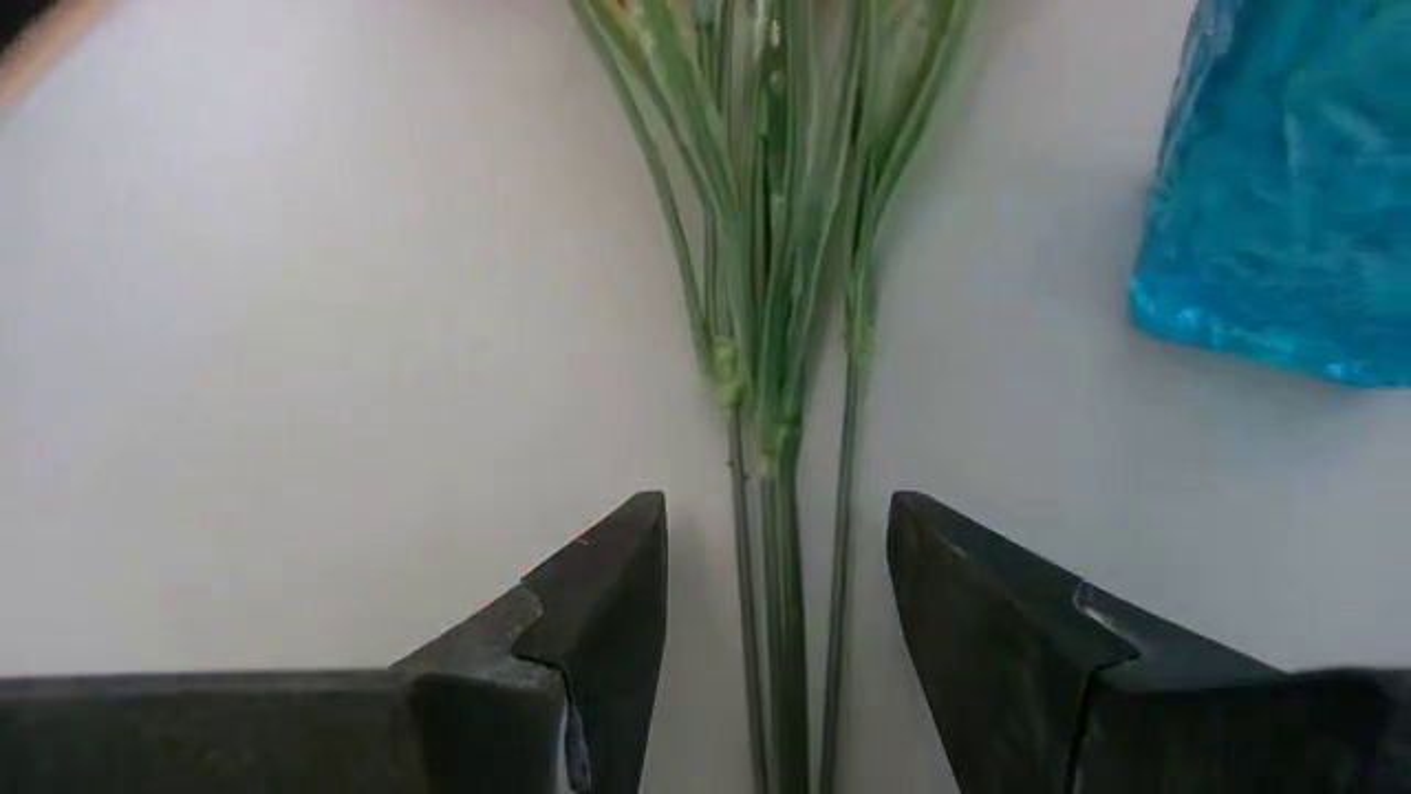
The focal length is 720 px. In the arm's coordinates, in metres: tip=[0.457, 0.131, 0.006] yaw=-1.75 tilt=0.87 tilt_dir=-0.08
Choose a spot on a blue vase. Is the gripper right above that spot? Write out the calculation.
Blue vase: at (1271, 279)
Where the gripper would land: (779, 540)
Offset right in the picture: about 0.065 m
Offset up in the picture: about 0.022 m
Picture right, in the arm's axes = (cos(yaw), sin(yaw)) = (cos(-1.75), sin(-1.75)) = (-0.178, -0.984)
Picture up, in the arm's axes = (-sin(yaw), cos(yaw)) = (0.984, -0.178)
Move = offset right * picture right + offset up * picture up = 0.065 * (-0.178, -0.984) + 0.022 * (0.984, -0.178) = (0.010, -0.068) m
New position = tip + move = (0.457, 0.131) + (0.010, -0.068) = (0.467, 0.063) m
Length of the move = sqrt(0.010^2 + (-0.068)^2) = 0.069 m
Lined up (within 0.02 m)? 0.069 >= 0.02, so no
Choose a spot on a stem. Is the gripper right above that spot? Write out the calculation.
Stem: at (841, 603)
Where the gripper would land: (779, 540)
Offset right in the picture: about 0.009 m
Offset up in the picture: about -0.010 m
Picture right, in the arm's axes = (cos(yaw), sin(yaw)) = (cos(-1.75), sin(-1.75)) = (-0.178, -0.984)
Picture up, in the arm's axes = (-sin(yaw), cos(yaw)) = (0.984, -0.178)
Move = offset right * picture right + offset up * picture up = 0.009 * (-0.178, -0.984) + (-0.010) * (0.984, -0.178) = (-0.011, -0.007) m
New position = tip + move = (0.457, 0.131) + (-0.011, -0.007) = (0.446, 0.124) m
Length of the move = sqrt((-0.011)^2 + (-0.007)^2) = 0.013 m
Lined up (within 0.02 m)? 0.013 < 0.02, so yes
